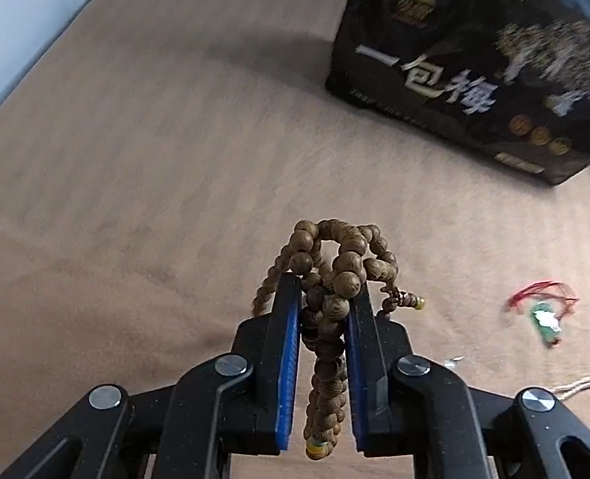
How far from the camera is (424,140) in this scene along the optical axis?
304 millimetres

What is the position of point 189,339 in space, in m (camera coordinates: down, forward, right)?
(0.055, 0.211, -0.057)

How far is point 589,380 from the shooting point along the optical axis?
22.8 cm

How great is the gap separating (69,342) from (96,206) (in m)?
0.086

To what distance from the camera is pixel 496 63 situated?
9.73 inches

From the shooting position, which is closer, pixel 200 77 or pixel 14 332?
pixel 14 332

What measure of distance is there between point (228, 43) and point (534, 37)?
245mm

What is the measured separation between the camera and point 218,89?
0.291m

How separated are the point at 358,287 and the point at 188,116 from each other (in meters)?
0.220

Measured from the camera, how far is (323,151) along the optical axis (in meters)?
0.282

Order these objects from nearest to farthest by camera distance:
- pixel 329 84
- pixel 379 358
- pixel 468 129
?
pixel 379 358 < pixel 468 129 < pixel 329 84

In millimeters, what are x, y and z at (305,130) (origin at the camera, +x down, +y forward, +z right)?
(-79, 288, 8)

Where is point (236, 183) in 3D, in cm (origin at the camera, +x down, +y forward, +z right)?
(-3.5, 25.8, -3.8)

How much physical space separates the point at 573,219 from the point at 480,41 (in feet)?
0.584

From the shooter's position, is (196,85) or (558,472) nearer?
(558,472)

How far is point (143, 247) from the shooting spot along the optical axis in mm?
228

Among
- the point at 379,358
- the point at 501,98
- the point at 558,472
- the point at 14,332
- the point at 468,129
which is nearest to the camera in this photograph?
the point at 558,472

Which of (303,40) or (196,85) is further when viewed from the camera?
(303,40)

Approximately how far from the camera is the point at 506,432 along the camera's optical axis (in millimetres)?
64

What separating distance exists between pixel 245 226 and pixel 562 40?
0.251m

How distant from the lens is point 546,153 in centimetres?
27.6

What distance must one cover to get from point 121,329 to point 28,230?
3.50 inches

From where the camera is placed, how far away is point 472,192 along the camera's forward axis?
28.9 cm
